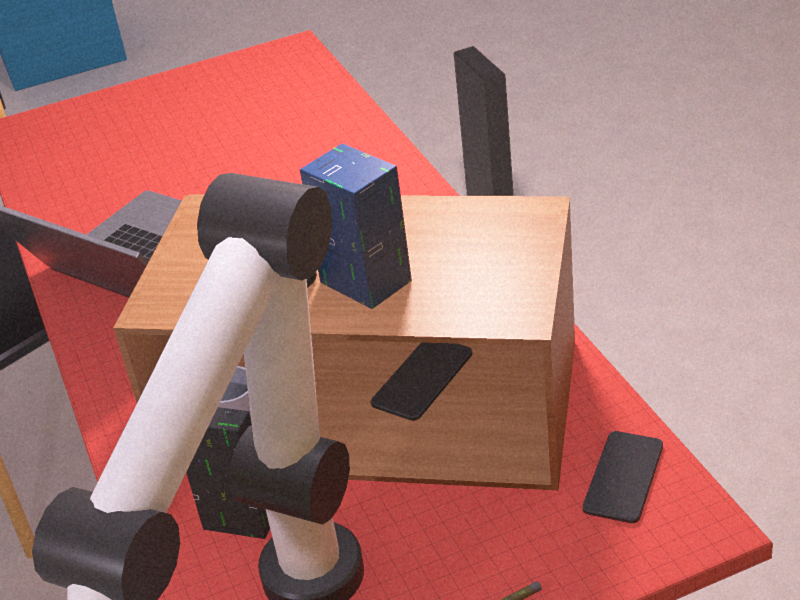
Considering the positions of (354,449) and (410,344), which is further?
(410,344)

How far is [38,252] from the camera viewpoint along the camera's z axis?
2031mm

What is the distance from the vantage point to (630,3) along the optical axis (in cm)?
414.8

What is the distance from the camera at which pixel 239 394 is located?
1.736 metres

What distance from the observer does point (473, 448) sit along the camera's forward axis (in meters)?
1.664

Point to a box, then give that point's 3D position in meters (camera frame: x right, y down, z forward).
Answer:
(362,225), at (-0.042, -0.083, 1.468)

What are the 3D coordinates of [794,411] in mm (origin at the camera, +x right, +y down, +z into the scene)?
(789, 223, 2632)

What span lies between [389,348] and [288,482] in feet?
1.583

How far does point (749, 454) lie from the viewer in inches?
100.48

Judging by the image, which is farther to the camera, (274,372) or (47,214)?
(47,214)

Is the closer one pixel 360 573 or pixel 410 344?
pixel 360 573

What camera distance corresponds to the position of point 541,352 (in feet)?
5.894

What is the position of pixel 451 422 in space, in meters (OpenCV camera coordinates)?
(0.067, 0.159, 1.706)

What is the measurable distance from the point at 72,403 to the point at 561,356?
69.6cm

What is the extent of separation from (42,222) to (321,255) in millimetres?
690

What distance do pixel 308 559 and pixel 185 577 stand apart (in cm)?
18.0

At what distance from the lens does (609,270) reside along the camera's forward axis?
306.5 cm

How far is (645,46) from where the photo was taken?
3.912 meters
